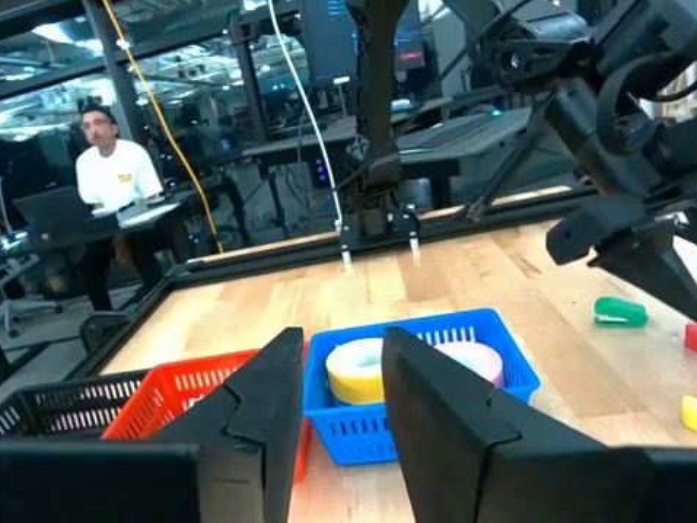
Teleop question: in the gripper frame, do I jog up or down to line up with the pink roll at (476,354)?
Down.
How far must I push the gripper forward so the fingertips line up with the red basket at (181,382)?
Around 27 cm.
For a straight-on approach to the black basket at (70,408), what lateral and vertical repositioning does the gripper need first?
Left: 23 cm; down: 23 cm.
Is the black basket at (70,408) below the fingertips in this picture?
Yes.
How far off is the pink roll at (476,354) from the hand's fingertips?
Around 26 cm.
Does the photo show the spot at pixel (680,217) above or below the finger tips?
Above.
